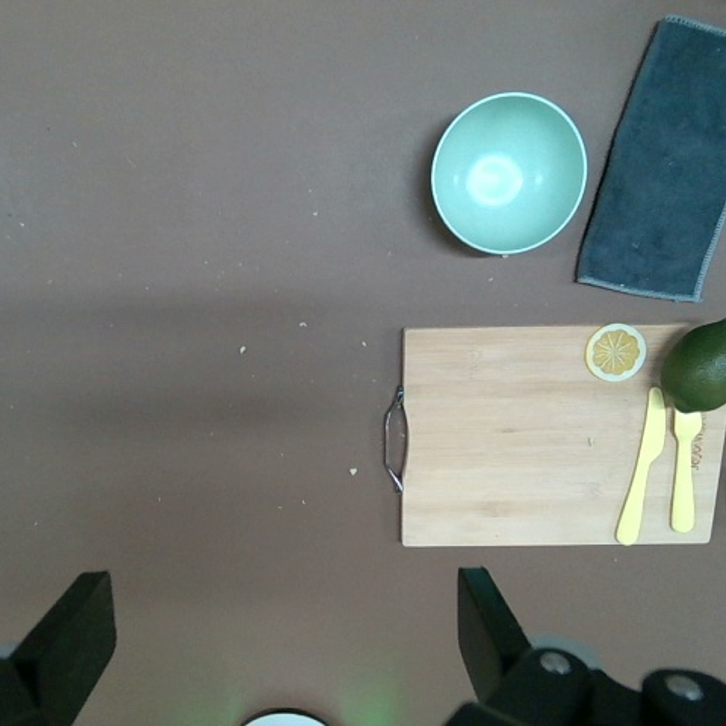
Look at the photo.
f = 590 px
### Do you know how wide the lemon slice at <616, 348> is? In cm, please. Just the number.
5.8

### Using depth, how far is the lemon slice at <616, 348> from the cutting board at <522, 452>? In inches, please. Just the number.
5.4

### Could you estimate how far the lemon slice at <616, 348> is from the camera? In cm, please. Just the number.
56.9

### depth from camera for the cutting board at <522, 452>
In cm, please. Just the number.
59.8

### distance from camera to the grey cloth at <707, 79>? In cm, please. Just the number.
52.2

